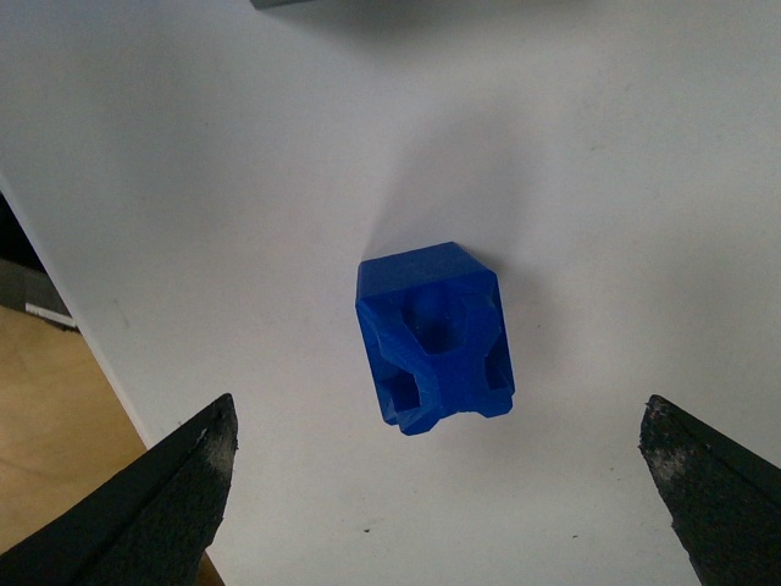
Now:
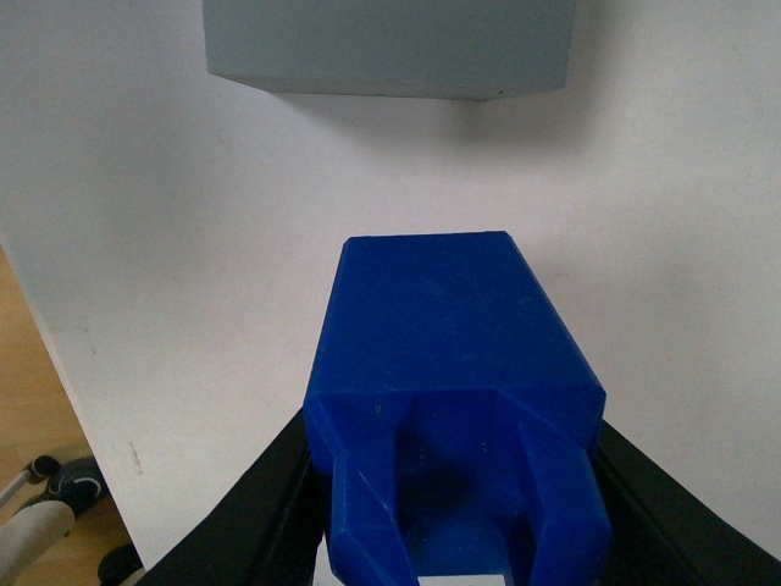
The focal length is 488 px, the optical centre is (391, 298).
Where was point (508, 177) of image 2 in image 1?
[517, 51]
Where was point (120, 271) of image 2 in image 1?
[140, 231]
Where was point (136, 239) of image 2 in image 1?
[150, 193]
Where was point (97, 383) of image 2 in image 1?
[135, 360]
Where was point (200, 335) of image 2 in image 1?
[231, 286]
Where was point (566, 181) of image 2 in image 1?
[580, 42]
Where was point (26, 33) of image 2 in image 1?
out of view
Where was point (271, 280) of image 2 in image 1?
[293, 210]
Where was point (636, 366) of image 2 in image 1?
[702, 238]
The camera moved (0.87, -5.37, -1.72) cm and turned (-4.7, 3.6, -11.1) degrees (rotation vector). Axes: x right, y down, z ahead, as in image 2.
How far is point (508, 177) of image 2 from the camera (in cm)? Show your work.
Same point in image 1: (517, 51)
Lens distortion: small
Without the rotation = (517, 51) rotated by (4.7, -3.6, 11.1) degrees = (540, 31)
Parallax in y = 31 - 177 = -146 px
Pixels from centre = 31 - 298 = -267 px
Depth = (focal length · move down - pixels from centre · move ahead) / parallax = (488 · (-5.37) - (-267) · (-1.72)) / (-146) = (-2620.56 - 459.24) / (-146) = -3079.8 / (-146) = 21.1 cm
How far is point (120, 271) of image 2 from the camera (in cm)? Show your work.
Same point in image 1: (140, 231)
Lens distortion: small
Without the rotation = (140, 231) rotated by (4.7, -3.6, 11.1) degrees = (118, 134)
Parallax in y = 134 - 271 = -137 px
Pixels from centre = 134 - 298 = -164 px
Depth = (focal length · move down - pixels from centre · move ahead) / parallax = (488 · (-5.37) - (-164) · (-1.72)) / (-137) = (-2620.56 - 282.08) / (-137) = -2902.64 / (-137) = 21.2 cm
